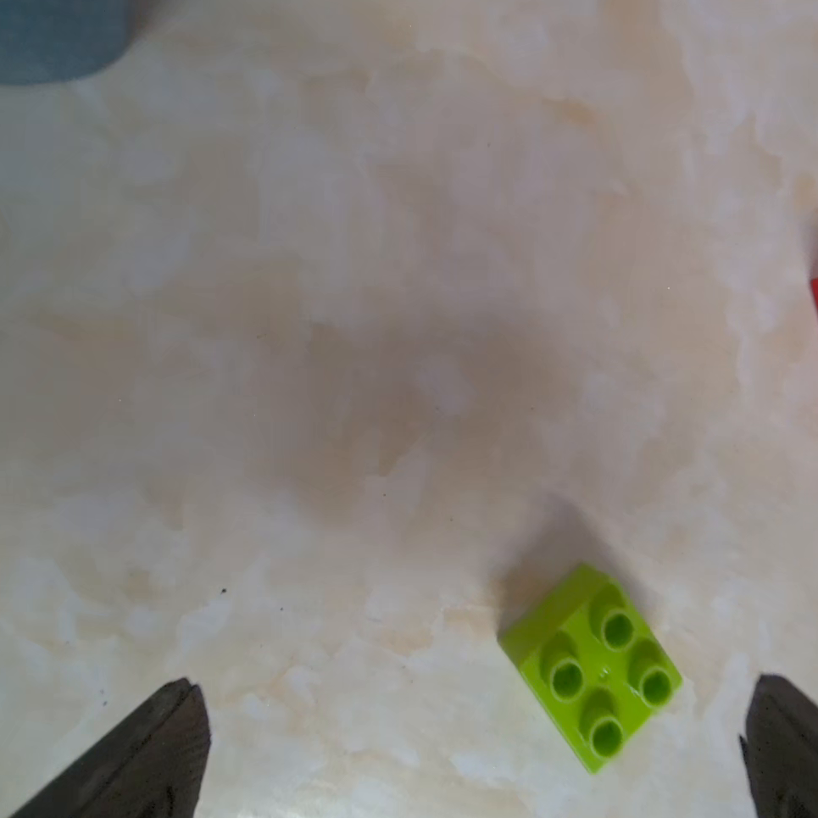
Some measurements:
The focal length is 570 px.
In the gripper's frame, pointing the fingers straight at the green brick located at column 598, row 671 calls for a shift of 32 millimetres right and 29 millimetres down.
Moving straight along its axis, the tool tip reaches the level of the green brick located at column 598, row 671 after 31 millimetres.
